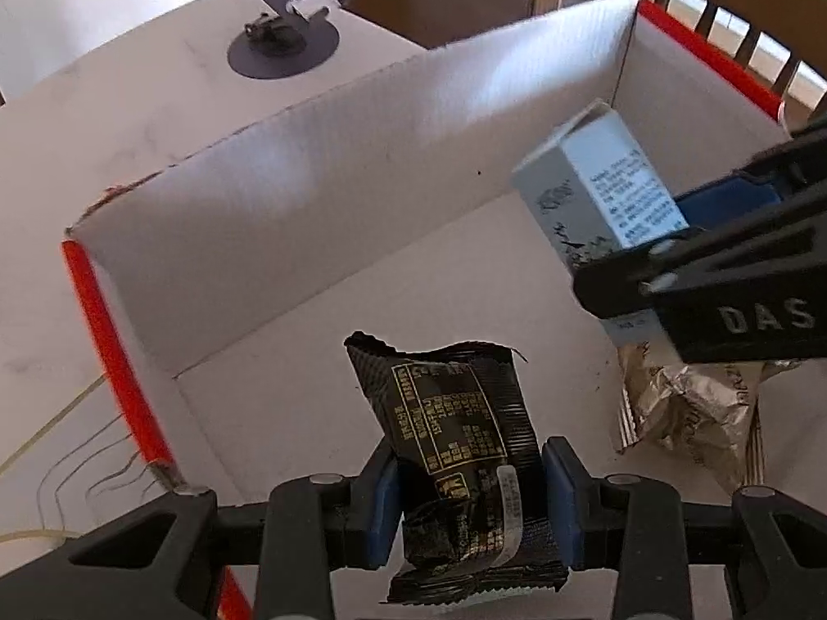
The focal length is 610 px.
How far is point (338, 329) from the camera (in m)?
0.286
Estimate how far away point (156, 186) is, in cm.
19.0
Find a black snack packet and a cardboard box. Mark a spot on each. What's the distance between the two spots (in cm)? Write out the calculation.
Black snack packet: pixel (449, 410), depth ≈ 13.7 cm
Cardboard box: pixel (368, 207), depth ≈ 27.4 cm
Difference across the image ≈ 8.0 cm
Depth difference = 27.4 − 13.7 = 13.7 cm
Distance = √(difference across the image² + depth difference²) = √(8.0² + 13.7²) = 15.9 cm
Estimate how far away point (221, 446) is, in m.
0.250
